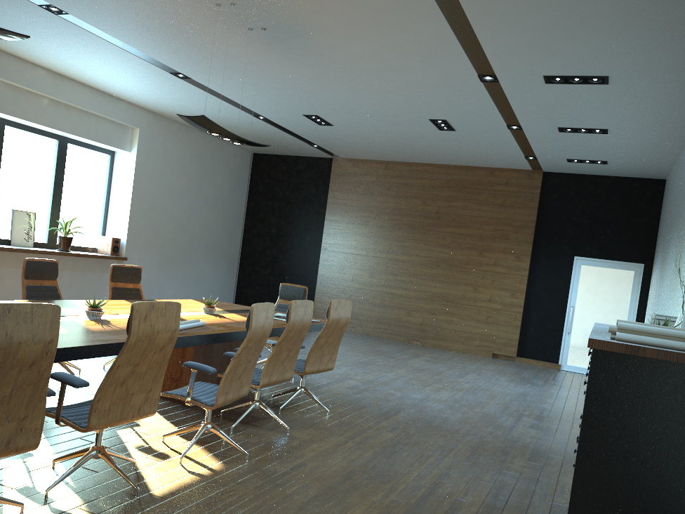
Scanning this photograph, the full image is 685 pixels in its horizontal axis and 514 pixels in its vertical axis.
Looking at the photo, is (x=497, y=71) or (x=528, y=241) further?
(x=528, y=241)

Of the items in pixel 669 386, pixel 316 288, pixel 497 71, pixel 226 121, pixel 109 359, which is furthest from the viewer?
pixel 316 288

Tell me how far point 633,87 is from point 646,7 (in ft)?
6.45

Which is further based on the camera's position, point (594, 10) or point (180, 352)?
point (180, 352)

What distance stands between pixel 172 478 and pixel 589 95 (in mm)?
5990

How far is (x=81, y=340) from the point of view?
12.3 ft

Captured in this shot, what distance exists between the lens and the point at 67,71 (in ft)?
30.5

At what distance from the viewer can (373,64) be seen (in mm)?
7096

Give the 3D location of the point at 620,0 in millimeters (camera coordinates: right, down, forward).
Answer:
(2099, -1936, 4787)

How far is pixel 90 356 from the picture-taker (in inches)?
144

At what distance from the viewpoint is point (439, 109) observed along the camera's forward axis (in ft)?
28.2

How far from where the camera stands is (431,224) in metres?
12.7

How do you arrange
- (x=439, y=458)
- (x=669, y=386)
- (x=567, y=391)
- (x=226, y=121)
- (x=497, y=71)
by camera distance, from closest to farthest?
(x=669, y=386) → (x=439, y=458) → (x=497, y=71) → (x=567, y=391) → (x=226, y=121)

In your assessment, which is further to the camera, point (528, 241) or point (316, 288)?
point (316, 288)

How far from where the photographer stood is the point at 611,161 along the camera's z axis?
1037 cm

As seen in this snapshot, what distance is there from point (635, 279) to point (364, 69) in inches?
273

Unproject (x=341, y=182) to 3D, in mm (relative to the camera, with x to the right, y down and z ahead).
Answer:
(-22, -1599, 13570)

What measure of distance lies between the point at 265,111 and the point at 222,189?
3.92 m

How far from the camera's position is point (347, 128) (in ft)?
34.7

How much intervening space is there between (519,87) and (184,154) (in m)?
7.32

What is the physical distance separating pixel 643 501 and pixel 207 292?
11.2 m

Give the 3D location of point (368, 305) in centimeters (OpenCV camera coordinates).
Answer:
(54, 104, 1316)

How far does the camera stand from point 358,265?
13.3 meters
